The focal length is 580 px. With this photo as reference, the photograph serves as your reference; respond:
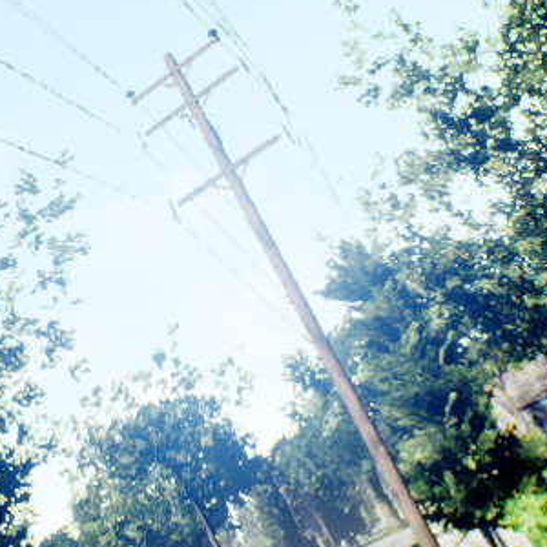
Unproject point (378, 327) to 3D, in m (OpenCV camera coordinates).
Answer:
(5.12, 2.68, 31.42)

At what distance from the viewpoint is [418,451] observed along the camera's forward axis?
28598 millimetres

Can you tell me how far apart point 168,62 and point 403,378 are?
22373 millimetres

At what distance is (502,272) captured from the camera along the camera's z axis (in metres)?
55.9

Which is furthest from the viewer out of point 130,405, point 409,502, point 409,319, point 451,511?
point 130,405

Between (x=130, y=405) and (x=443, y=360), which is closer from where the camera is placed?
(x=443, y=360)

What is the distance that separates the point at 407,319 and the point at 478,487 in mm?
7953

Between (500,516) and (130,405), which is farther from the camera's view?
(130,405)

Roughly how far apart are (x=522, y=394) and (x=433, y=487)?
160ft

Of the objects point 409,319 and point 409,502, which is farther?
point 409,319

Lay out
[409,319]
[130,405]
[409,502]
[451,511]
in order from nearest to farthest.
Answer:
[409,502]
[451,511]
[409,319]
[130,405]

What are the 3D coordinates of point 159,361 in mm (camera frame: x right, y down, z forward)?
(-9745, 7241, 47974)

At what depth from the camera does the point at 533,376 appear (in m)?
73.0

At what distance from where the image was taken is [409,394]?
97.2 feet

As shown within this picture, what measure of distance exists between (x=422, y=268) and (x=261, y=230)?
46602 millimetres

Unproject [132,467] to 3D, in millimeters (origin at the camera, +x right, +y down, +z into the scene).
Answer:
(-13908, 18499, 55721)

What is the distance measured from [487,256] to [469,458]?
31.5 meters

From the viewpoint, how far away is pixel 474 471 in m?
27.6

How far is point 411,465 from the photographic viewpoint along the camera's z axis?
92.4 ft

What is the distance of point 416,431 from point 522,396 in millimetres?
43941

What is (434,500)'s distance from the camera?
1081 inches

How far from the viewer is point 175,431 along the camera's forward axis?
48300mm

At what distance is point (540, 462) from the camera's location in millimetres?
28116
